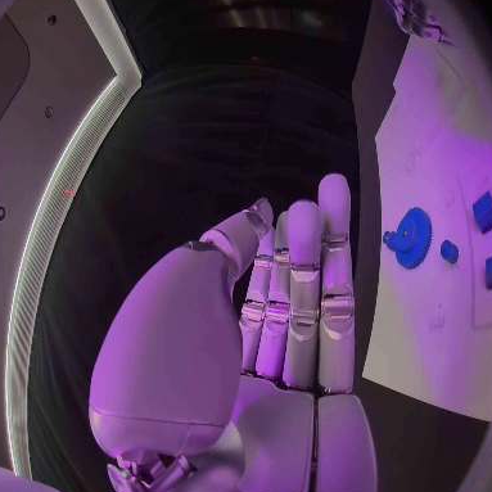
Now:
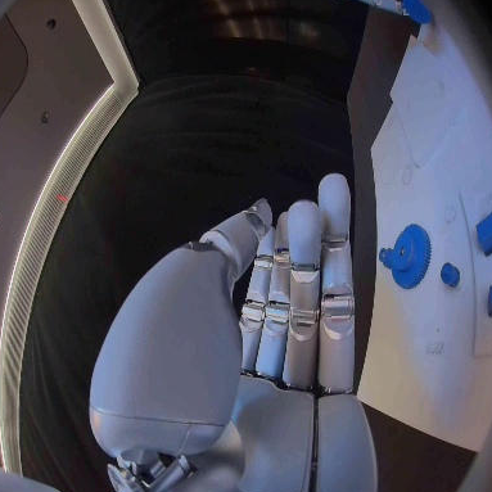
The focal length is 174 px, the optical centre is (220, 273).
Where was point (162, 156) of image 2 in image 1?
[167, 147]
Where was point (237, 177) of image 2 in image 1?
[242, 167]
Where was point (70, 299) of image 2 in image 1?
[77, 292]
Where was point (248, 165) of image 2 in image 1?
[253, 154]
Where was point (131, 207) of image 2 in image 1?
[137, 198]
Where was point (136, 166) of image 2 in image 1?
[141, 157]
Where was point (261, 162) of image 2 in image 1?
[266, 151]
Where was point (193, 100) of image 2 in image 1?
[197, 91]
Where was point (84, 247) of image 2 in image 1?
[90, 239]
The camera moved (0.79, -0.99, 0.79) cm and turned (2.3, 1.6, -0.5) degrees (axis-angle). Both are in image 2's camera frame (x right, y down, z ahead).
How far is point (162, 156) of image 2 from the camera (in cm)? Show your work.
Match in image 1: (167, 147)
Lens distortion: too large to triangulate
Estimated depth: about 83.0 cm
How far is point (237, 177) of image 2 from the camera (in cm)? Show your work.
Match in image 1: (242, 167)
Lens distortion: too large to triangulate
Estimated depth: about 68.9 cm
